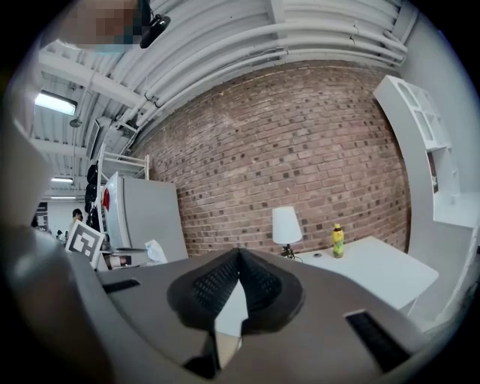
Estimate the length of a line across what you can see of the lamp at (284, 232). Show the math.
Physical size ~ 14.8 cm
Edges: (272, 232), (301, 232)
Apparent size = 301 - 272 = 29 px
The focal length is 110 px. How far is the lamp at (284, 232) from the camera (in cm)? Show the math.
Depth = focal length * physical size / apparent size = 110 * 14.8 / 29 = 56.1 cm
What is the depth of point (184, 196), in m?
1.054
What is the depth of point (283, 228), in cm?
53.5
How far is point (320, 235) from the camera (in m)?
0.694
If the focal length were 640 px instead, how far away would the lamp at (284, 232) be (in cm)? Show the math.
Depth = focal length * physical size / apparent size = 640 * 14.8 / 29 = 326.6 cm
